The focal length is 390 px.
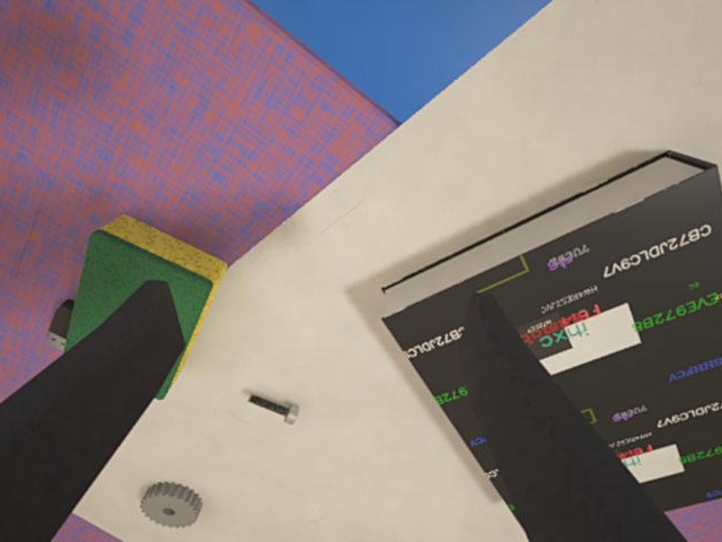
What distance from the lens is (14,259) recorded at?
208mm

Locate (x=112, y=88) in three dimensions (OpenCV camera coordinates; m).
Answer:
(-0.106, -0.077, 0.167)

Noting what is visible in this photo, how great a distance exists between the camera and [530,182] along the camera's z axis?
17.7 centimetres

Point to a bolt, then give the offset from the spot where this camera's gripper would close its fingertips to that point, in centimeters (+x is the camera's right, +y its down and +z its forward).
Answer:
(278, 408), offset (-4.0, 7.0, 13.4)

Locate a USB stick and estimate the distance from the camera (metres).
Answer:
(60,324), 0.217 metres

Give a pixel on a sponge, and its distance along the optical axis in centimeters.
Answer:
[138,261], 17.5 centimeters

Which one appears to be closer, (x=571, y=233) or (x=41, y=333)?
(x=571, y=233)

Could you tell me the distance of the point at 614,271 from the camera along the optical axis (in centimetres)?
16.5

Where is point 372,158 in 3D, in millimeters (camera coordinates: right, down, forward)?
(5, -50, 175)

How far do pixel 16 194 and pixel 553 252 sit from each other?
0.821ft

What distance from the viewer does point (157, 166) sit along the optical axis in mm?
182

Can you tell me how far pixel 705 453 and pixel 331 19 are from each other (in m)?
0.743

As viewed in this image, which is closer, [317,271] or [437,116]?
[437,116]

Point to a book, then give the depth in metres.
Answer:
(614, 328), 0.178 metres

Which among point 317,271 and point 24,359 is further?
point 24,359

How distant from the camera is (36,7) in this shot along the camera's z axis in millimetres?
154

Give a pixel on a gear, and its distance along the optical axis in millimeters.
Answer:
(172, 505), 289 millimeters

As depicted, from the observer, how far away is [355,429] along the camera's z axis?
25.7 centimetres

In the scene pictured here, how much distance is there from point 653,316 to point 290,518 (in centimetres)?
28.5

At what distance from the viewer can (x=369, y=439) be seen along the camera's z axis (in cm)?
26.1

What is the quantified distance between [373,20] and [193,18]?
625 mm

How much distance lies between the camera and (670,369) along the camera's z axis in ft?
0.615
